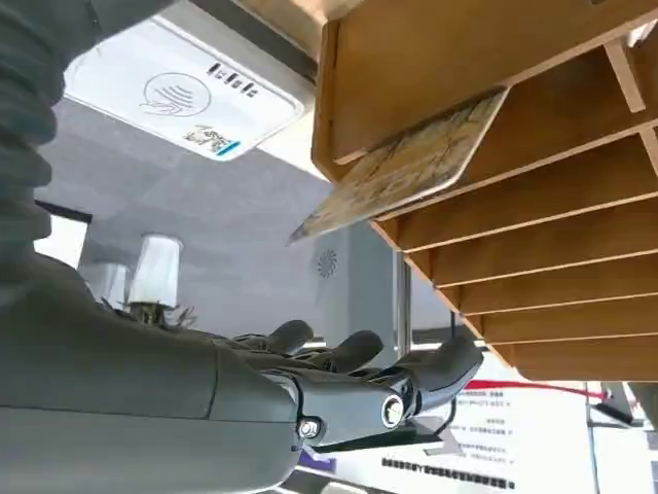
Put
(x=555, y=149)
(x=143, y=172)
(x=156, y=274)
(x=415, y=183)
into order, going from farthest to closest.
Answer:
(x=156, y=274) → (x=143, y=172) → (x=555, y=149) → (x=415, y=183)

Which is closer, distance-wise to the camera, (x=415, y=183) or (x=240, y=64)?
(x=415, y=183)

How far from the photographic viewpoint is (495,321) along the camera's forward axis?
236 mm

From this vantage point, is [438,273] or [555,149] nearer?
[555,149]

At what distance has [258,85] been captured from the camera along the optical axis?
0.196 metres

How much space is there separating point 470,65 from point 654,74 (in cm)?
5.0

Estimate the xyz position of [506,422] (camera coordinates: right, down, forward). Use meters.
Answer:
(2.084, 2.061, 5.105)

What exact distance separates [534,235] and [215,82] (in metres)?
0.152

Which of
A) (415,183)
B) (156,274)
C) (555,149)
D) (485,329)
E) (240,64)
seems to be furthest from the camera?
(156,274)

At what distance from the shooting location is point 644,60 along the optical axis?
0.121m

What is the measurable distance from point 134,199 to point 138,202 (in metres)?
0.038

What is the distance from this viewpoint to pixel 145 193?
233.2 centimetres

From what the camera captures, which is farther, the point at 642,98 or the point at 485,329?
the point at 485,329

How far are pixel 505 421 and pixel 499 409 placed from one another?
0.152 metres

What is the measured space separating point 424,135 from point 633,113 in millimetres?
59

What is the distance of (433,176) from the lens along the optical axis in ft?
0.327

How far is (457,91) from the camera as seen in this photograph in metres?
0.137

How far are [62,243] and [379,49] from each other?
2.791m

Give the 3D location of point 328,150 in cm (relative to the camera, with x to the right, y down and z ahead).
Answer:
(0.0, -3.8, 17.7)

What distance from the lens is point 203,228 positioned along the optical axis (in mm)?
2760

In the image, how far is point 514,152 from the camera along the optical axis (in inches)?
5.78

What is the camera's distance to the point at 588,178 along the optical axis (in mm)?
149

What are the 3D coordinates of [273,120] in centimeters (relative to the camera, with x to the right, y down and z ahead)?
(-2.7, -6.2, 21.9)
